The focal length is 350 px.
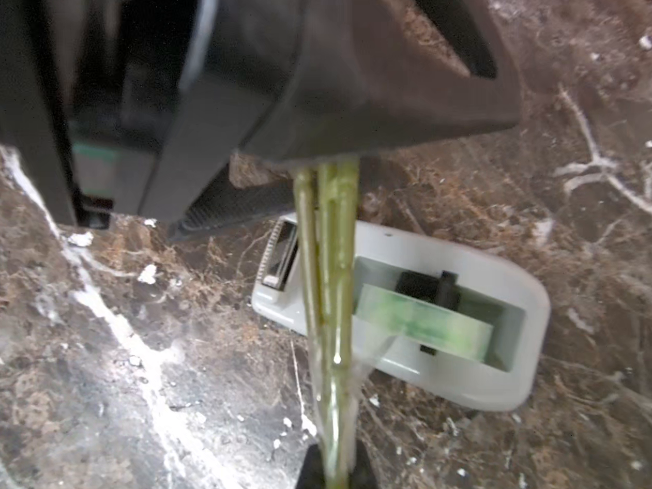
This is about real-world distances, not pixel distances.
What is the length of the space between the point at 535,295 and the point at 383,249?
0.193 feet

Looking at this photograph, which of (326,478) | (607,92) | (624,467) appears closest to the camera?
(326,478)

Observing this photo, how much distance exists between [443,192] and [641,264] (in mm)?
108

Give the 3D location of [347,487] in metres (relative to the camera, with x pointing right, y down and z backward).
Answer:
(0.005, 0.049, -0.072)

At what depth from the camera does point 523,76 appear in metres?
0.195

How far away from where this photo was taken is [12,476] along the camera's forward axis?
0.164 metres

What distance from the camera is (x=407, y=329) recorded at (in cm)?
11.7

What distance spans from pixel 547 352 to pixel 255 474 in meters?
0.154

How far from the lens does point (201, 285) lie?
17.8 cm

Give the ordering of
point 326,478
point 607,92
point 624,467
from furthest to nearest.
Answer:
point 607,92, point 624,467, point 326,478

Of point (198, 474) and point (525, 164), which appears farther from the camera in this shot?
point (525, 164)

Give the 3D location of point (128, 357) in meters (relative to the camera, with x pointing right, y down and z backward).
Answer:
(-0.098, 0.053, -0.173)

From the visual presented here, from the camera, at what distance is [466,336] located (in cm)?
11.6

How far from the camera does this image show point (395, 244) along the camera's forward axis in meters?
0.140

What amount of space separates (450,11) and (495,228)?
0.123 m

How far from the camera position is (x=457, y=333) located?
0.115m

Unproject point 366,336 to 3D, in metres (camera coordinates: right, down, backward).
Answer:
(0.015, 0.031, -0.125)

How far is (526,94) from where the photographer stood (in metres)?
0.193

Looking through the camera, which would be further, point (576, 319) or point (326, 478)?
point (576, 319)

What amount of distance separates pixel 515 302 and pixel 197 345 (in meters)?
0.145

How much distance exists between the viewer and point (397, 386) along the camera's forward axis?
168 millimetres

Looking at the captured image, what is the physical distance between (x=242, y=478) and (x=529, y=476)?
5.43 inches

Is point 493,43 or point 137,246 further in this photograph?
point 137,246
